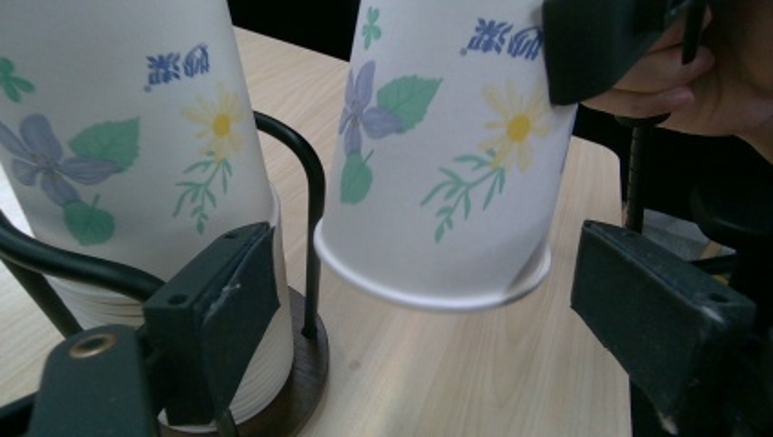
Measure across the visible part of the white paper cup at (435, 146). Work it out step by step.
Real size ≈ 5.7 cm
Edge pixels: (339, 130), (561, 168)
Size in pixels = √((561 - 339)² + (168 - 130)²) = 225 px
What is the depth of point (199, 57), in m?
0.087
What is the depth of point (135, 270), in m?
0.093
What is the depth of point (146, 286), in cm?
9.2
